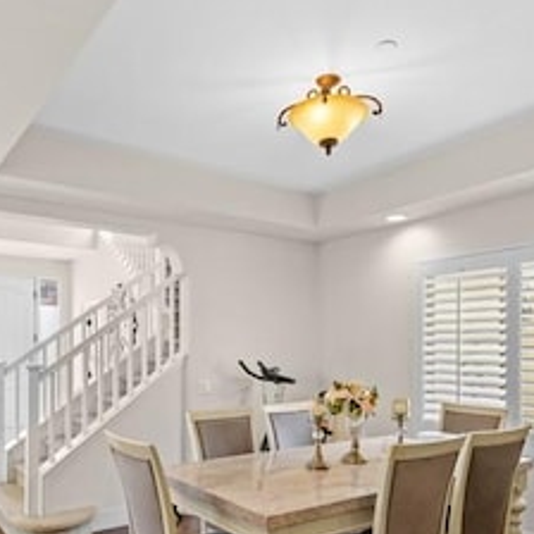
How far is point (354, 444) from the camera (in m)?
3.09
